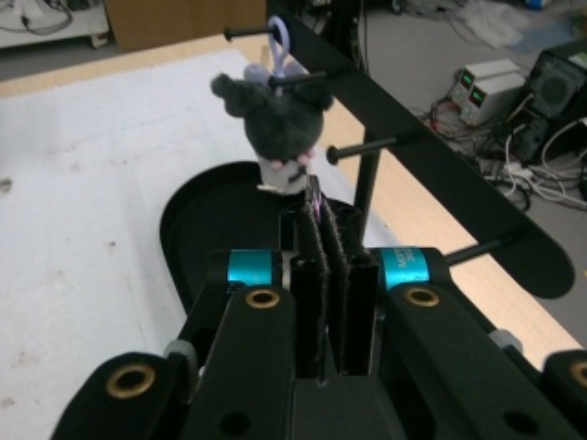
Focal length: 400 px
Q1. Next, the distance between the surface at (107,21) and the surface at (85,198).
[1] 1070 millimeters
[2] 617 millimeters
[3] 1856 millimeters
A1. 3

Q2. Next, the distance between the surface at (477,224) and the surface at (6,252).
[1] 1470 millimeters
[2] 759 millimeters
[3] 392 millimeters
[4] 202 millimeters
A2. 3

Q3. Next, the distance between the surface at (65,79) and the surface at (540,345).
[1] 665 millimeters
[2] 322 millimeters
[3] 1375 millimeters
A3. 1

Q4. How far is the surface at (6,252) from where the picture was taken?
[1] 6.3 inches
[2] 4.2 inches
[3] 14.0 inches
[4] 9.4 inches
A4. 3

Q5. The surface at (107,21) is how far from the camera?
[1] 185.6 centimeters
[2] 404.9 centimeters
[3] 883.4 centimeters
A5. 1

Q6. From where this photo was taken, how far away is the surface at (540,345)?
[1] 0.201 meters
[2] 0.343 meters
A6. 2

